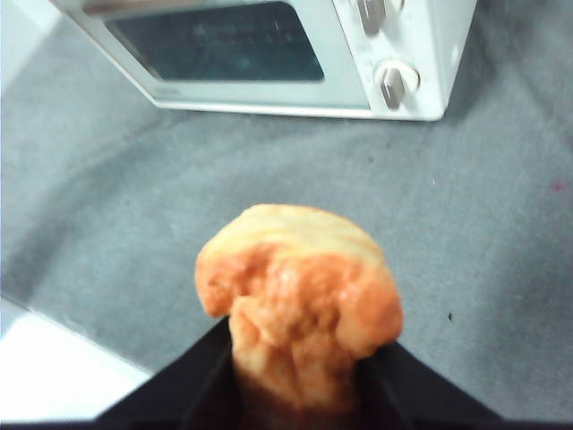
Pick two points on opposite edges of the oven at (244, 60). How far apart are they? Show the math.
Actual size ≈ 37.3 cm
Edges: (111, 60), (460, 60)
Apparent size = 460 − 111 = 349 px
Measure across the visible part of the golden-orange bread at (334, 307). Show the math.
Actual size ≈ 3.7 cm
Edges: (231, 340), (396, 288)
Apparent size = √((396 − 231)² + (340 − 288)²) = 173 px
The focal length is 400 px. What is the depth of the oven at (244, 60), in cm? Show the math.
Depth = focal length × actual size / apparent size = 400 × 37.3 / 349 = 42.8 cm
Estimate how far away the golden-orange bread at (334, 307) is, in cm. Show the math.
Depth = focal length × actual size / apparent size = 400 × 3.7 / 173 = 8.6 cm
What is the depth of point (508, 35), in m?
0.40
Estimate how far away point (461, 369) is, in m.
0.28
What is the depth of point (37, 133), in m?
0.67
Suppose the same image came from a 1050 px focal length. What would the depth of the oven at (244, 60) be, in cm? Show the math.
Depth = focal length × actual size / apparent size = 1050 × 37.3 / 349 = 112.2 cm
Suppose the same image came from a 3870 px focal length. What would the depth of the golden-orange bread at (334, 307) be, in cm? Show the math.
Depth = focal length × actual size / apparent size = 3870 × 3.7 / 173 = 82.8 cm
